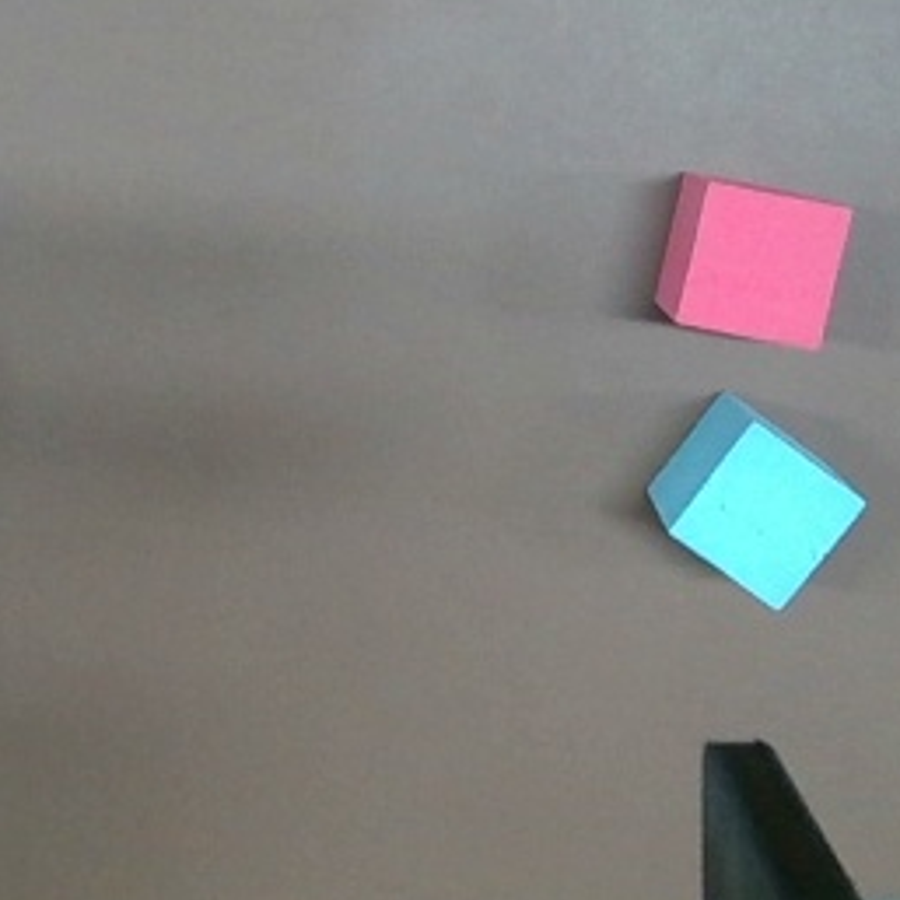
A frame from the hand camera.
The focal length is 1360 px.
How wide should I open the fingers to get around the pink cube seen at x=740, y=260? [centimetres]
Width-wise, the pink cube seen at x=740, y=260 comes in at 6.7 centimeters.
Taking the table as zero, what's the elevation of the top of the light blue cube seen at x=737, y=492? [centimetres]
Measured up from the table, the highest point of the light blue cube seen at x=737, y=492 is at 6.3 centimeters.
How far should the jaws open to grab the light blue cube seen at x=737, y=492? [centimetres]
Width-wise, the light blue cube seen at x=737, y=492 comes in at 7.5 centimeters.
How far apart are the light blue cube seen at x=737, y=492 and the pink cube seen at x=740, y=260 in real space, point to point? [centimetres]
distance from the light blue cube seen at x=737, y=492 to the pink cube seen at x=740, y=260 is roughly 9.4 centimeters
